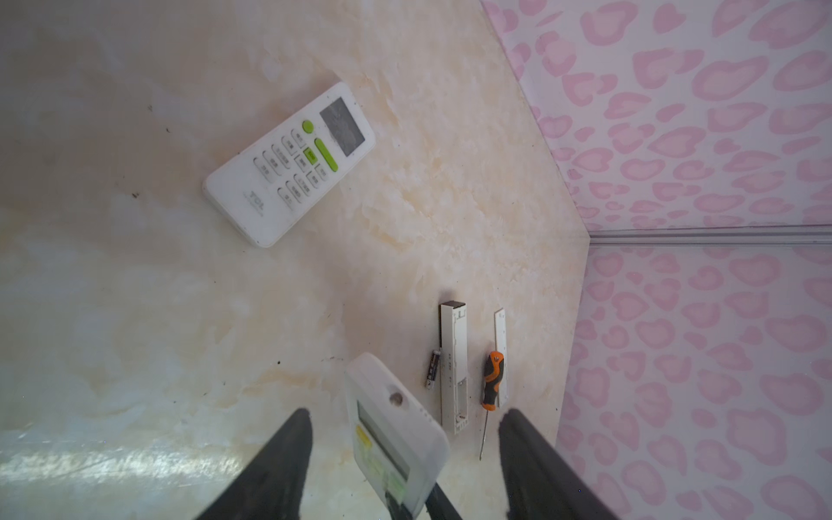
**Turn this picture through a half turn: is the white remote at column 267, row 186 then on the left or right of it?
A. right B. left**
A

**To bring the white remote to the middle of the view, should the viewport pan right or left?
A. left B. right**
A

